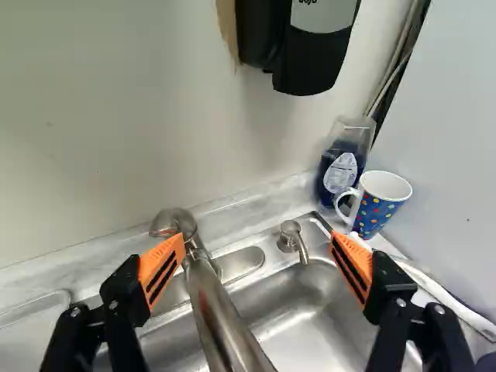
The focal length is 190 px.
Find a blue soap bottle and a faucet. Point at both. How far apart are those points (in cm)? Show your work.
Blue soap bottle: at (349, 142), depth ≈ 36.0 cm
Faucet: at (231, 348), depth ≈ 13.6 cm
Gap in the image plane ≈ 29.3 cm
Depth gap = 36.0 - 13.6 = 22.4 cm
Total distance = √(gap in the image plane² + depth gap²) = √(29.3² + 22.4²) = 36.9 cm
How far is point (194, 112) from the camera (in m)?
0.277
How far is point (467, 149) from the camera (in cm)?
26.3
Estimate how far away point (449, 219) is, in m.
0.309
